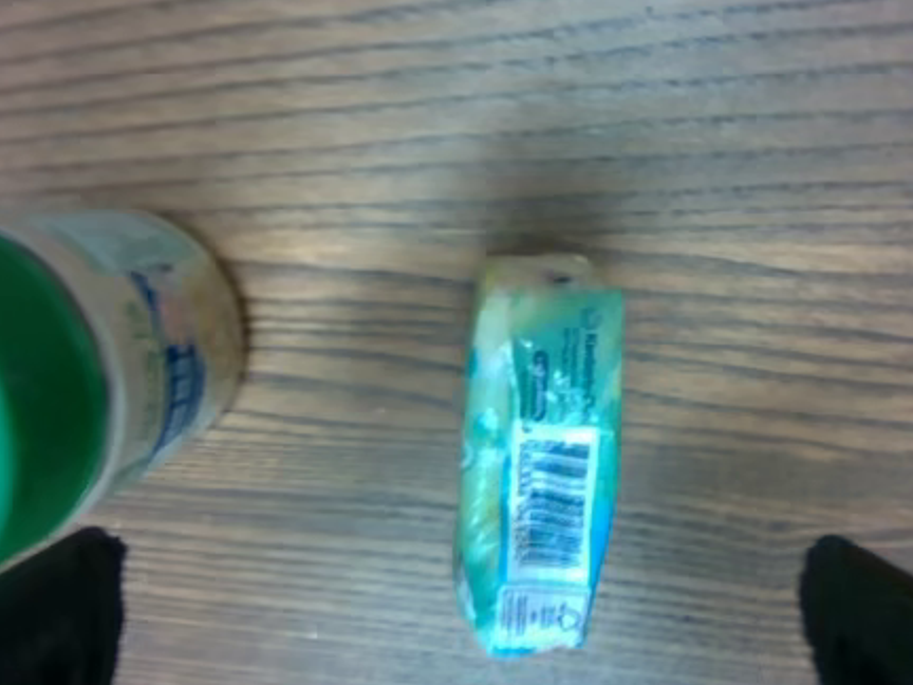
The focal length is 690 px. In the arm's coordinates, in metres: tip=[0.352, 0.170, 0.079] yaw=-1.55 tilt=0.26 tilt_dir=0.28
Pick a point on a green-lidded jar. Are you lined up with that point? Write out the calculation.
Green-lidded jar: at (28, 332)
Spot straight below the gripper: (491, 482)
Offset right in the image ≈ -0.073 m
Offset up in the image ≈ 0.030 m
Image right, in the arm's axes = (cos(yaw), sin(yaw)) = (cos(-1.55), sin(-1.55)) = (0.021, -1.000)
Image up, in the arm's axes = (-sin(yaw), cos(yaw)) = (1.000, 0.021)
Move = offset right × image right + offset up × image up = -0.073 × (0.021, -1.000) + 0.030 × (1.000, 0.021) = (0.028, 0.074) m
Target = tip + move = (0.352, 0.170) + (0.028, 0.074) = (0.380, 0.244) m
Length of the move = √(0.028² + 0.074²) = 0.079 m
Lined up (within 0.02 m)? 0.079 ≥ 0.02, so no
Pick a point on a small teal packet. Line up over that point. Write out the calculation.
Small teal packet: at (544, 358)
Spot straight below the gripper: (491, 482)
Offset right in the image ≈ 0.009 m
Offset up in the image ≈ 0.023 m
Image right, in the arm's axes = (cos(yaw), sin(yaw)) = (cos(-1.55), sin(-1.55)) = (0.021, -1.000)
Image up, in the arm's axes = (-sin(yaw), cos(yaw)) = (1.000, 0.021)
Move = offset right × image right + offset up × image up = 0.009 × (0.021, -1.000) + 0.023 × (1.000, 0.021) = (0.023, -0.009) m
Target = tip + move = (0.352, 0.170) + (0.023, -0.009) = (0.375, 0.161) m
Length of the move = √(0.023² + (-0.009)²) = 0.025 m
Lined up already (within 0.02 m)? 0.025 ≥ 0.02, so no
